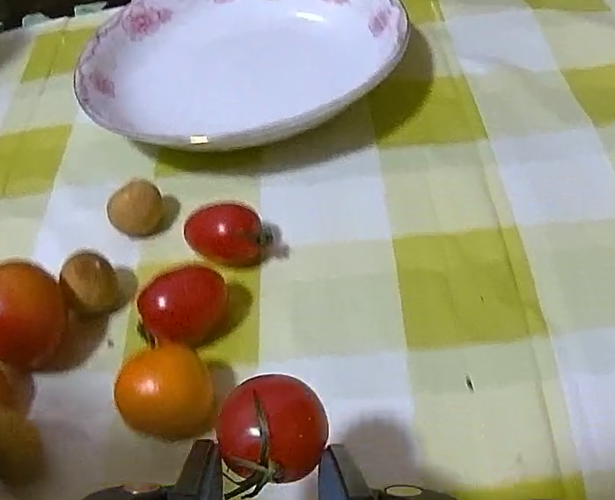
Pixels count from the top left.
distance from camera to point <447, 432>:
217 mm
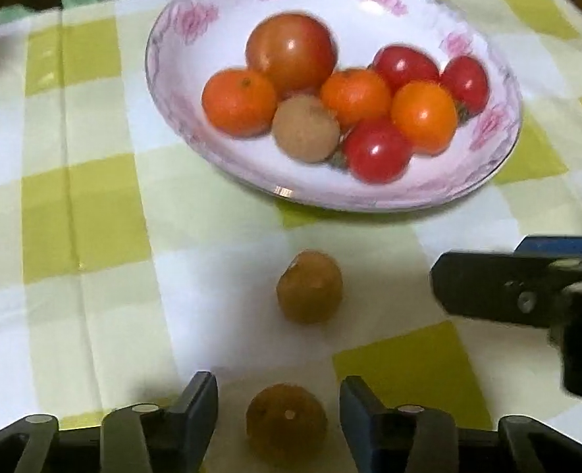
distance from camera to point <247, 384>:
172 mm
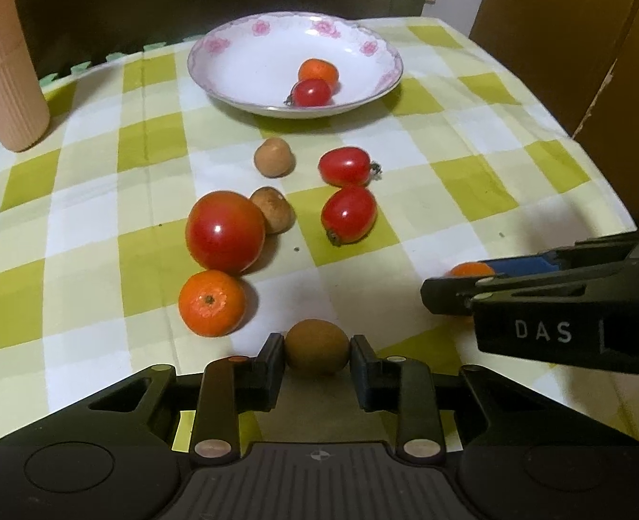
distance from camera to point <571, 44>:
517 mm
